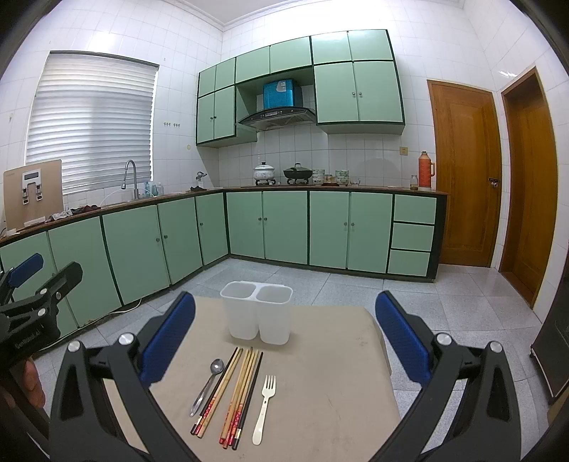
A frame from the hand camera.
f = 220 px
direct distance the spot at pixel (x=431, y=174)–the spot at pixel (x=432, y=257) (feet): 2.5
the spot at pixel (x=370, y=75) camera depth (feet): 4.7
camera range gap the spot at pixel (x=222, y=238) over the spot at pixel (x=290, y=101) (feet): 1.1
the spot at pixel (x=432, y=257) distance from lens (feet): 5.0
